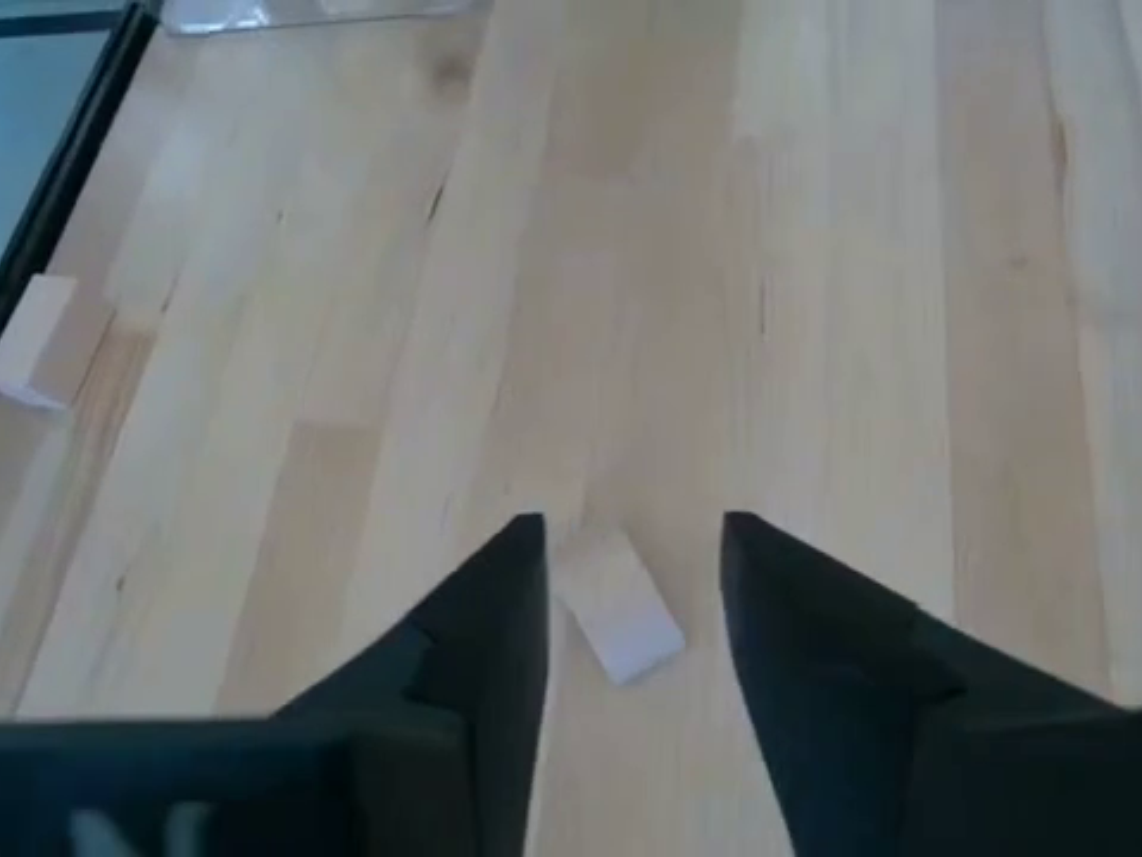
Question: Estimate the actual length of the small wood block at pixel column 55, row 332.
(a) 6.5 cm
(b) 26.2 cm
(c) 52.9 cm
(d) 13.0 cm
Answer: (a) 6.5 cm

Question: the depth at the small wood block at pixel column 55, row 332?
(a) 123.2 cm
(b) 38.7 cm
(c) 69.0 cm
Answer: (b) 38.7 cm

